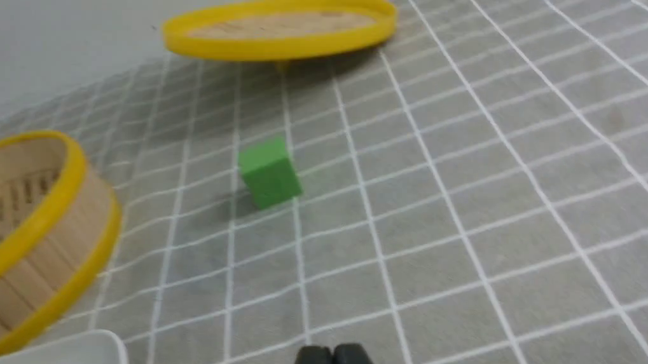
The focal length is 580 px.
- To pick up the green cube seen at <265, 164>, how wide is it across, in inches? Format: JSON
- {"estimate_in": 1.4}
